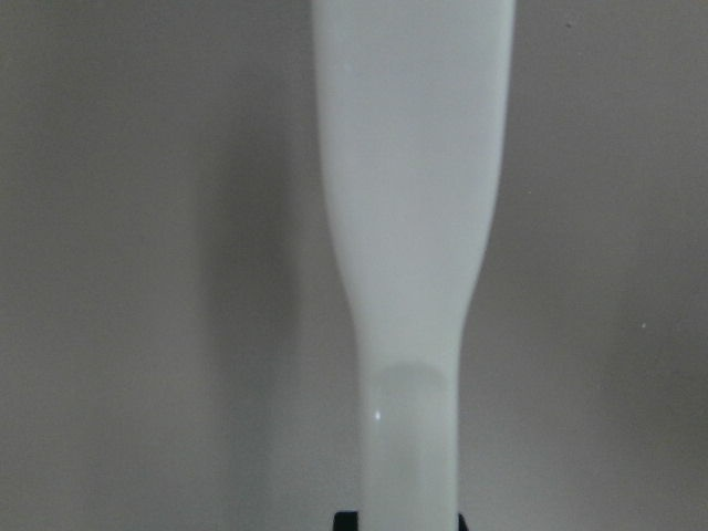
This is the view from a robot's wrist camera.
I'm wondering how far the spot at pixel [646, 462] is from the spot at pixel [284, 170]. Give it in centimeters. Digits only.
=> 33.4
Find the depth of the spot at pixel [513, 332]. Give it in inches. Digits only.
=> 13.5
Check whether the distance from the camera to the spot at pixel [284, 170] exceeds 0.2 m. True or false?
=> True
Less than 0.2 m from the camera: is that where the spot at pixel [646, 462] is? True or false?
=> False
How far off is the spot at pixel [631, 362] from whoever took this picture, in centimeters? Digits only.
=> 35.6
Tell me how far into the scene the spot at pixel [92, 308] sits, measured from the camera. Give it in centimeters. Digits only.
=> 31.5
